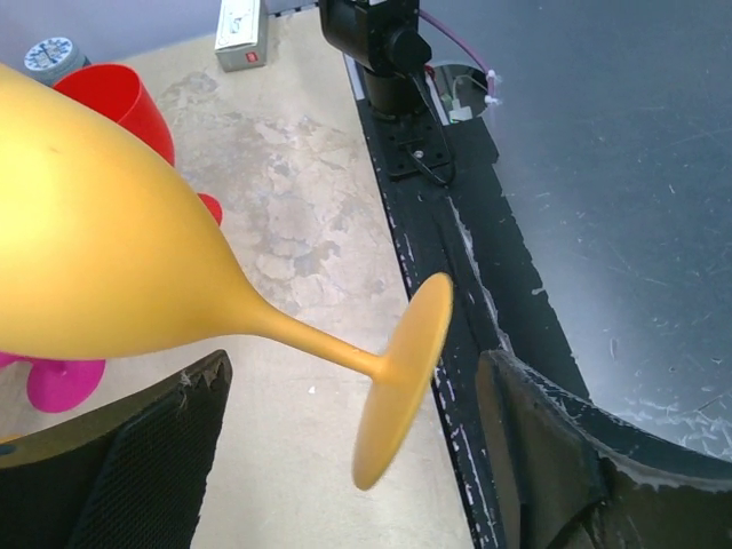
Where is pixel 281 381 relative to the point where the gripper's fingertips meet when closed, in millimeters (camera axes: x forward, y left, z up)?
(273, 71, -65)

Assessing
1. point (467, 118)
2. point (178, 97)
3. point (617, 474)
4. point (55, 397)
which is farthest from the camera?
point (178, 97)

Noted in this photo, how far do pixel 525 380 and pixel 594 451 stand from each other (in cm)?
4.1

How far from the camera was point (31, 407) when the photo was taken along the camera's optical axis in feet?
1.48

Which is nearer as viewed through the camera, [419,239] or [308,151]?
[419,239]

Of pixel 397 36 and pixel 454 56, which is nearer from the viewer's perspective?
pixel 397 36

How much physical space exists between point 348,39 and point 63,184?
36.4 cm

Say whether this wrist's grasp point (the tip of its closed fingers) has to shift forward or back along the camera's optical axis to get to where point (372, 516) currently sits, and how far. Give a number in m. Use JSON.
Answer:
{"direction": "forward", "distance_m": 0.209}

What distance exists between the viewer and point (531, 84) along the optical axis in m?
0.53

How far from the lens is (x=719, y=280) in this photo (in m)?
0.39

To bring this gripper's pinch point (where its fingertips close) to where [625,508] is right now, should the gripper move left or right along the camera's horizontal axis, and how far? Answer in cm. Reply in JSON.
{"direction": "right", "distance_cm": 3.8}

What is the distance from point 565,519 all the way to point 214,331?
0.11 meters

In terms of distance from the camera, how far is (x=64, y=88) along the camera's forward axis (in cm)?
39.8

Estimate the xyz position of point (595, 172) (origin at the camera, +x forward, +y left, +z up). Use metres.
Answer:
(0.458, -0.219, 0.098)

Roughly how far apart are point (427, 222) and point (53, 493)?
0.42 meters

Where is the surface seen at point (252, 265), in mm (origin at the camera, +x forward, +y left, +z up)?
(485, 110, 8)

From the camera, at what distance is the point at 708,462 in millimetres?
69

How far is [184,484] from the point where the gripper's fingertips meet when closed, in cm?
5.7

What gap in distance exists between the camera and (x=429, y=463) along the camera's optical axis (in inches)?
14.47

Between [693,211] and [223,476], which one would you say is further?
[693,211]

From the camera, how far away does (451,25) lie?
0.59m

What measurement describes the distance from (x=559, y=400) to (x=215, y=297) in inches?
3.83

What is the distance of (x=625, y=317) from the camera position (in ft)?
1.27

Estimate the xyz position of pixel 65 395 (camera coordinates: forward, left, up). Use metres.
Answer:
(0.449, 0.269, -0.108)

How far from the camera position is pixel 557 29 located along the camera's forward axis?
563mm

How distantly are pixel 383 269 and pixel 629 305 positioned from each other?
0.21 m

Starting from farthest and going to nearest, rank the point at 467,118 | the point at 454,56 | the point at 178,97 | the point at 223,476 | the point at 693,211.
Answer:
the point at 178,97 > the point at 454,56 > the point at 467,118 > the point at 693,211 > the point at 223,476
